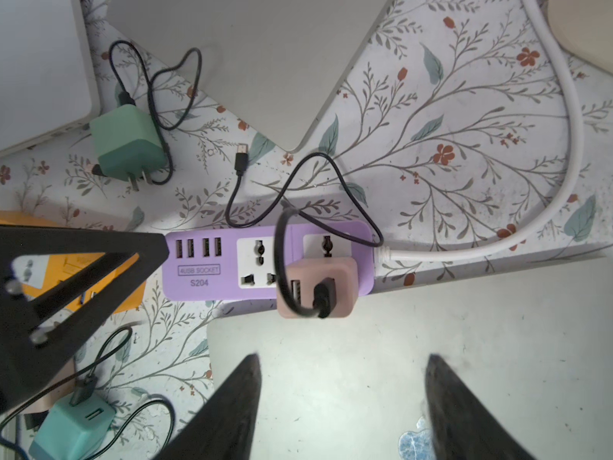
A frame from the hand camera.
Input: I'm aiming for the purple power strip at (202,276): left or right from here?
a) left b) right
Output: a
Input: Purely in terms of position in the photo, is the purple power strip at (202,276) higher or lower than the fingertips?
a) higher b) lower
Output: a
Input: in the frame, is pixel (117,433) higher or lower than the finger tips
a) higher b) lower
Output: b
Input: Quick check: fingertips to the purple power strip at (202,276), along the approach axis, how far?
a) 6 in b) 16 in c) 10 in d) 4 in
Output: d
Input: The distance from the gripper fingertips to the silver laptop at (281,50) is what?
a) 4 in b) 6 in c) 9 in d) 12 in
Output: c
